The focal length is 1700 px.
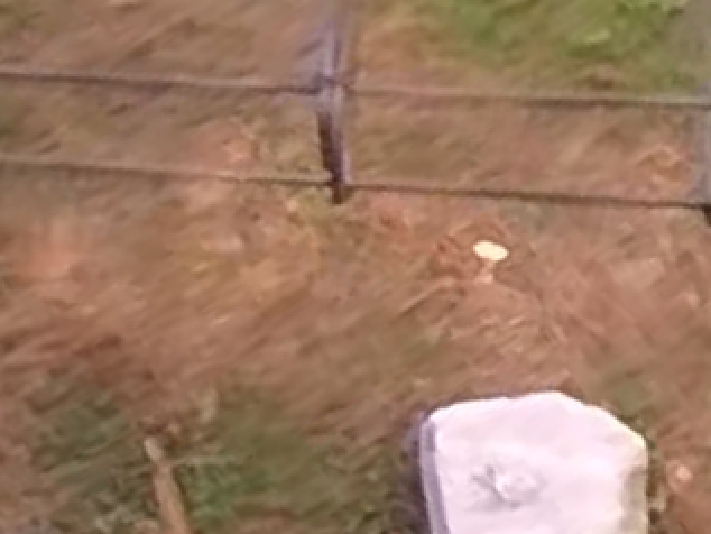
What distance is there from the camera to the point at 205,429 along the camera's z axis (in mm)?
1683

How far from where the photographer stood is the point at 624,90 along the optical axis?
1.885m

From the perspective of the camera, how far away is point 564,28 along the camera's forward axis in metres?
1.927

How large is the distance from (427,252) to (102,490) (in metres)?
0.410

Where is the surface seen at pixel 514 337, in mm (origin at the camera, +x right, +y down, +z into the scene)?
(163, 72, 1748)

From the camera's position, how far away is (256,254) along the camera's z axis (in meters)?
1.795

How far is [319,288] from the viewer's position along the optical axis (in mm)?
1771

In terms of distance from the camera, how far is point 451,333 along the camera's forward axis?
1754 millimetres

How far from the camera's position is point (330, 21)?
193.7 centimetres

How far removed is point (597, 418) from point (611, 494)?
0.081 metres

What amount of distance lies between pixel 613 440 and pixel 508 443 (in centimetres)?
10.0

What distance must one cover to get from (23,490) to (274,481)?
241mm

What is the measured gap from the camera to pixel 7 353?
1726 millimetres

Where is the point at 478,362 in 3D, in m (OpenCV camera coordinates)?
(0.126, 0.097, 1.747)

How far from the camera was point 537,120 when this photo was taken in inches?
74.03

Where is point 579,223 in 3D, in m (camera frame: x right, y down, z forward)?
(0.235, -0.046, 1.780)

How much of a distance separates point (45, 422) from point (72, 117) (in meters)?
0.363

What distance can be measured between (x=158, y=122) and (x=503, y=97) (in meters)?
0.384
